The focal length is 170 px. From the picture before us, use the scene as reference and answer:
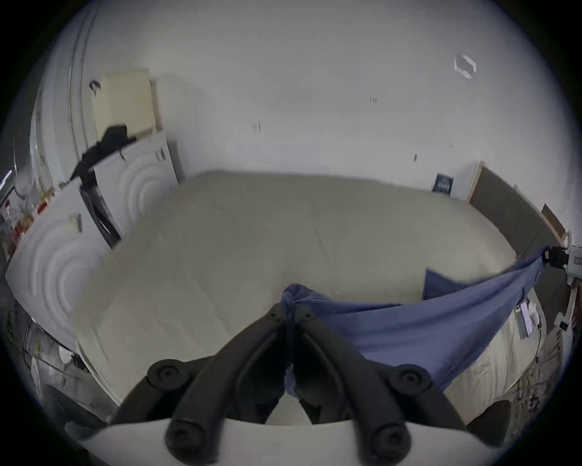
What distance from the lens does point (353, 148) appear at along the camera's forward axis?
86.1 cm

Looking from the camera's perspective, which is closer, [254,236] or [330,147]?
[254,236]

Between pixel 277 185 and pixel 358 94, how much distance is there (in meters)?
0.66

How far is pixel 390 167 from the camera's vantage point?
89.1cm

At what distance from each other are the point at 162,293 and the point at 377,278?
1.859 feet

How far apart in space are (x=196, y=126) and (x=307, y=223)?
3.173ft

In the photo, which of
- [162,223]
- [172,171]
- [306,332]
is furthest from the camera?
[172,171]

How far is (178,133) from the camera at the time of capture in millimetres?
879

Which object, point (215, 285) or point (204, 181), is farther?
point (204, 181)

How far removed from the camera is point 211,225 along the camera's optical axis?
1.842 feet

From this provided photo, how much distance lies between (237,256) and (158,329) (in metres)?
0.29

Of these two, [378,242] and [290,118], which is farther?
[290,118]

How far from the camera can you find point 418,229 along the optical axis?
21.97 inches

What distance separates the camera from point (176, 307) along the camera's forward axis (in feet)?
1.09

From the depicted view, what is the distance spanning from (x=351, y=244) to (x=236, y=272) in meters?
0.34

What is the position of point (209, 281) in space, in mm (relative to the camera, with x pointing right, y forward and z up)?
(-209, 395, -120)

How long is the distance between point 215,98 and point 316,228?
0.95 m

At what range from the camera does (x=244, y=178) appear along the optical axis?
2.896ft

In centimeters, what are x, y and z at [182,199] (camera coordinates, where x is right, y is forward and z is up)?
(-52.8, 71.4, 16.6)

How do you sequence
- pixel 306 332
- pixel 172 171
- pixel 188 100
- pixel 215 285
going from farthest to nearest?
pixel 172 171
pixel 188 100
pixel 215 285
pixel 306 332

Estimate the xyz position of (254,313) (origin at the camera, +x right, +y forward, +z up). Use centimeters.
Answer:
(-8.0, 33.8, -17.1)

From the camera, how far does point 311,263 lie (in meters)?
0.44

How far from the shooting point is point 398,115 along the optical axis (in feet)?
2.24
